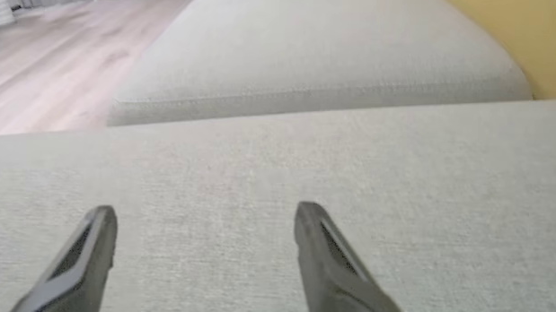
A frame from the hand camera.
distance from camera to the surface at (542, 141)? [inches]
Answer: Around 13.3 inches
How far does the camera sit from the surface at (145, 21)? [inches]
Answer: Around 101.4 inches
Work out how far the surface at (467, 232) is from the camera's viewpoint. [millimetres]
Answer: Around 247 millimetres
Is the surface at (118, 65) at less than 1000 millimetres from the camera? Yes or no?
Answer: No
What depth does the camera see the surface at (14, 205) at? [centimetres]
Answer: Around 28.4 centimetres
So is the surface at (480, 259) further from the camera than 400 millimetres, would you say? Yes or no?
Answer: No
